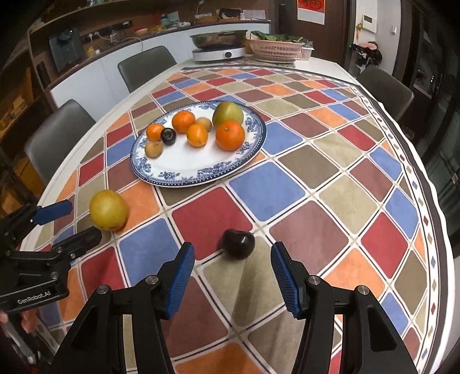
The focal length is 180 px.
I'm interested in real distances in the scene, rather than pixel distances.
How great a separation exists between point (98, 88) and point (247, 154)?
3.660 feet

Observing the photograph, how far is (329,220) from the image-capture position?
0.174 meters

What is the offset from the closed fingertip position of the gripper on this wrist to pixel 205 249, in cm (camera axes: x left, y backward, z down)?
(2.7, -3.9, 1.3)

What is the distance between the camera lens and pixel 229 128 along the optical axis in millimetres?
217

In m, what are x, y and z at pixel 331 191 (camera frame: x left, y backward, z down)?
(-0.121, -0.194, -0.008)

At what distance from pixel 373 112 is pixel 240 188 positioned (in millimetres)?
459

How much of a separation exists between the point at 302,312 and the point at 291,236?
0.363 feet

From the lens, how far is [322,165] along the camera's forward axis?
22.0 cm

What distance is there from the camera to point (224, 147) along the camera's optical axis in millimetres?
227

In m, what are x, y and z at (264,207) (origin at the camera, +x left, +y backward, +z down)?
(-0.035, -0.189, 0.010)

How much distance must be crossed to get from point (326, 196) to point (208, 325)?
188mm

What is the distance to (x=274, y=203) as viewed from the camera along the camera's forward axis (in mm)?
191

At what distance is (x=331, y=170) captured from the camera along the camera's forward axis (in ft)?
0.700

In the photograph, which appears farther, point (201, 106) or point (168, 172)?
point (201, 106)

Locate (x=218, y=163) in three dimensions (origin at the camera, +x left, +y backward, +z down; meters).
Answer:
(0.017, -0.219, -0.043)

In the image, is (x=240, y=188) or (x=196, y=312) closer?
(x=196, y=312)

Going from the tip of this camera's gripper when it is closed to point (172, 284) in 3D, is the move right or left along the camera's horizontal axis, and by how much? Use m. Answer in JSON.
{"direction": "left", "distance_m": 0.030}

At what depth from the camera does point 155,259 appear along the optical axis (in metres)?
0.163

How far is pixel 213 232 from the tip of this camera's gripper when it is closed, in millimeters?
52

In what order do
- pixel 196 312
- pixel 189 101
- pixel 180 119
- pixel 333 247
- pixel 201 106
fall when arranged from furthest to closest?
pixel 189 101 > pixel 201 106 > pixel 180 119 > pixel 333 247 > pixel 196 312

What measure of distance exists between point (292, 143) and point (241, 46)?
657 millimetres

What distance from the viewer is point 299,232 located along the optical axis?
0.170 metres

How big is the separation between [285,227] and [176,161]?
0.166 metres

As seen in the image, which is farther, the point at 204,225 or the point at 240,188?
the point at 240,188

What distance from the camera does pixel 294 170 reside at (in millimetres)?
217

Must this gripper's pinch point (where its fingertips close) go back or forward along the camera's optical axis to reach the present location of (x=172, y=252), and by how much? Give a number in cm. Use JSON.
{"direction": "forward", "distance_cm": 3.8}

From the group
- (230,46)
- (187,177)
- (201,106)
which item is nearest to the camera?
(187,177)
